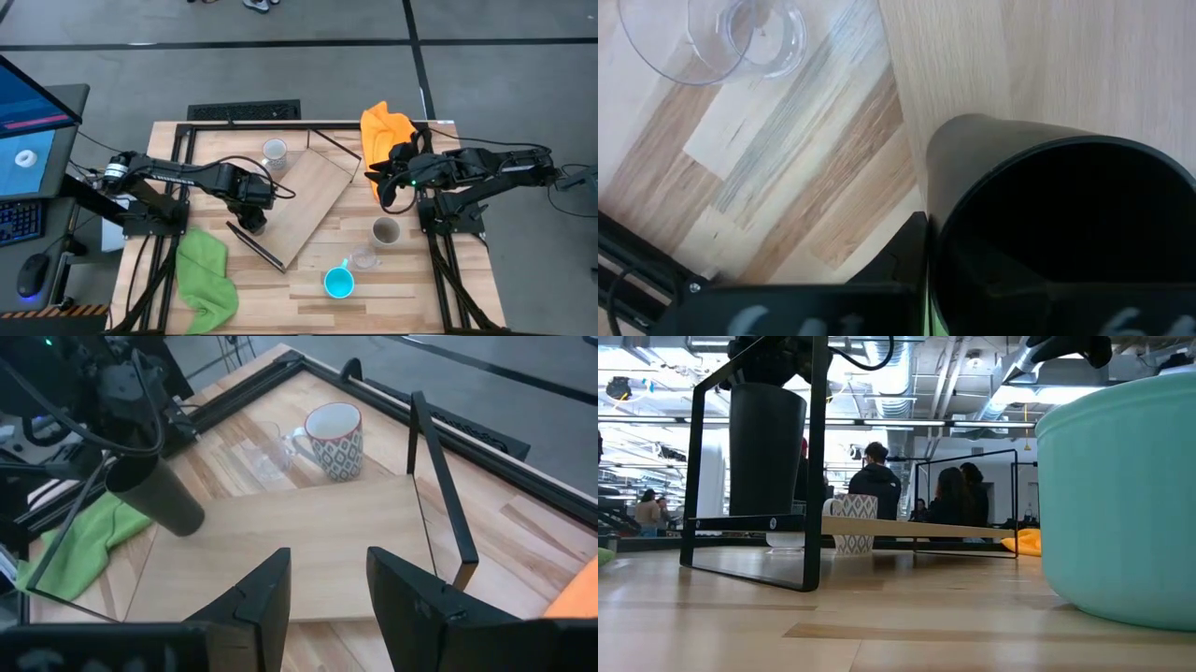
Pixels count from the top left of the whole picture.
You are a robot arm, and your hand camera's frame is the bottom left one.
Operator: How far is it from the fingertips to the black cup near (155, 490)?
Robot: The fingertips are 13.0 inches from the black cup near (155, 490).
